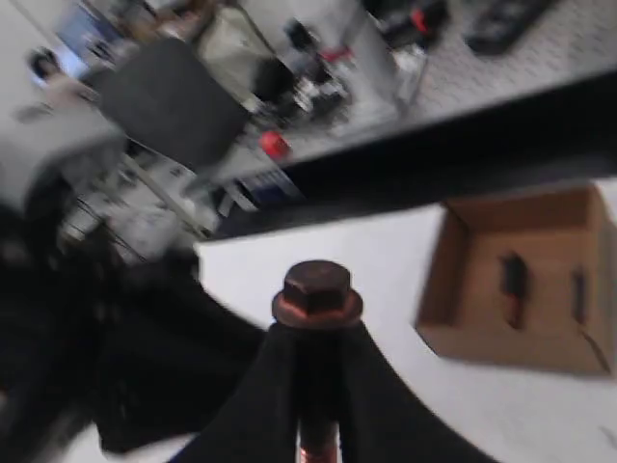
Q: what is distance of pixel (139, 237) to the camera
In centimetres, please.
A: 295.6 cm
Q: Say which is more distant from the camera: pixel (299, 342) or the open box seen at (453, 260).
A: The open box seen at (453, 260)
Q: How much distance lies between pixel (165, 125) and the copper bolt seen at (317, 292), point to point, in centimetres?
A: 158.0 cm
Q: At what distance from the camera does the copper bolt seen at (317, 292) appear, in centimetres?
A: 9.2 cm
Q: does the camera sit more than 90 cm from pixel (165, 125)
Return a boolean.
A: True
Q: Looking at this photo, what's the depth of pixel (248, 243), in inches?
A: 33.2 in
